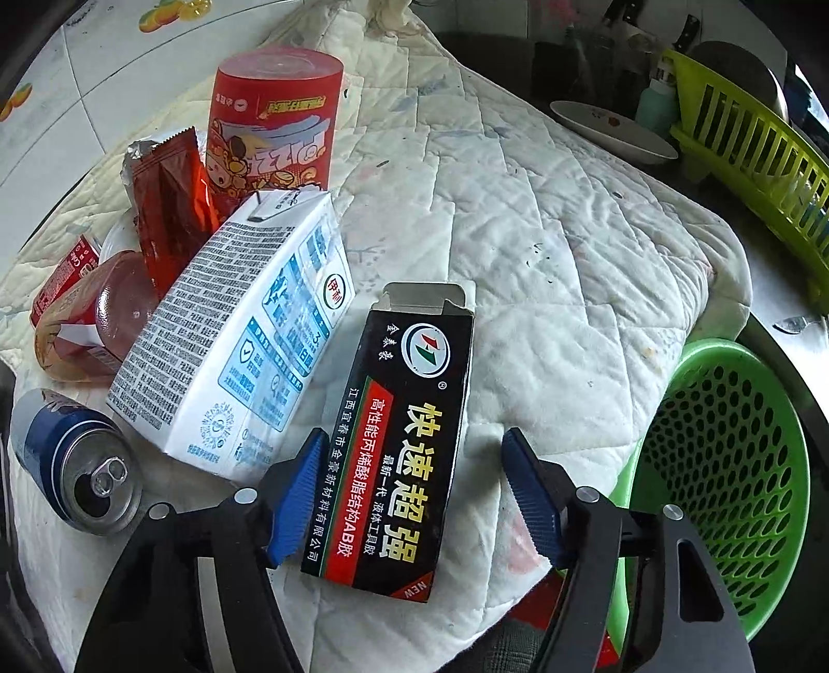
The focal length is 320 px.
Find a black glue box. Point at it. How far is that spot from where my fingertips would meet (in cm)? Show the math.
Where the fingertips would meet: pixel (416, 440), depth ≈ 12.9 cm
Black glue box: pixel (399, 440), depth ≈ 10.3 cm
Forward = object depth − fingertip depth = 10.3 − 12.9 = -2.6 cm
Right of the fingertips ≈ -0.6 cm
Down from the fingertips ≈ -0.7 cm
Distance = √(forward² + right² + down²) = √((-2.6)² + (-0.6)² + (-0.7)²) = 2.8 cm
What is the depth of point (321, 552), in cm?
8.8
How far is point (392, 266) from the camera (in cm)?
17.2
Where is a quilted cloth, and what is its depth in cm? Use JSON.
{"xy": [544, 259], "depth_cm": 16.8}
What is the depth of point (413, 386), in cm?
11.1
